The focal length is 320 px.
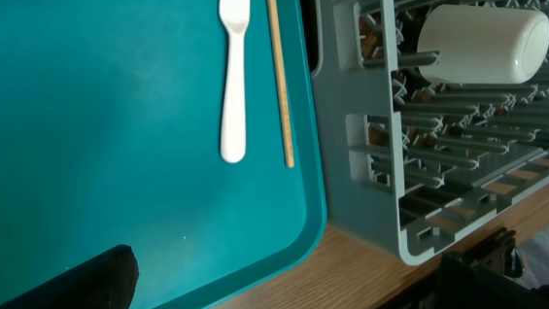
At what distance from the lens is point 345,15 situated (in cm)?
23.4

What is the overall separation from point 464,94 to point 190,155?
0.297 meters

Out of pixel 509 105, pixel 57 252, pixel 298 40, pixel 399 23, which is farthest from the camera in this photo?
pixel 509 105

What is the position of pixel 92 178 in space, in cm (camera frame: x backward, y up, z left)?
(-23.1, -1.7, 13.1)

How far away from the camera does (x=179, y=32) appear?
0.238 metres

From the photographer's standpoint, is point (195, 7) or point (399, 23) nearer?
point (195, 7)

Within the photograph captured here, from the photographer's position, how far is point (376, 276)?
0.393 m

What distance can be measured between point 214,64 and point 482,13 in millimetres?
235

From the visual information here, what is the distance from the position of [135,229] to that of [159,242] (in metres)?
0.022

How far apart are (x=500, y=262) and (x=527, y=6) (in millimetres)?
378

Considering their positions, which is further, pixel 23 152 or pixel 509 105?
pixel 509 105

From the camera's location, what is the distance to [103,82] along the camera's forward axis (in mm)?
223

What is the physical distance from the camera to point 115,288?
86mm

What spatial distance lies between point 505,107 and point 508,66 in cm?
23.2

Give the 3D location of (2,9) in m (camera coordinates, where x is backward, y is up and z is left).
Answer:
(-0.194, 0.087, 0.163)

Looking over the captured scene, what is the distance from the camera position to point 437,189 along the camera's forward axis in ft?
1.199

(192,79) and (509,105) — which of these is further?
(509,105)

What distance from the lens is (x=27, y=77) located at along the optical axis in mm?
205

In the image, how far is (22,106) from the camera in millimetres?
206

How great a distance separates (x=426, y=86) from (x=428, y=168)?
0.305 ft

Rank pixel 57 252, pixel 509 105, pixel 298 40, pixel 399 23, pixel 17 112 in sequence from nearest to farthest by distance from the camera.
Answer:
pixel 17 112 → pixel 57 252 → pixel 298 40 → pixel 399 23 → pixel 509 105

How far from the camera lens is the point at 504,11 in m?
0.256

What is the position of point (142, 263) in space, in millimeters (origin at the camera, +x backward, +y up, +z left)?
(-259, -88, 106)
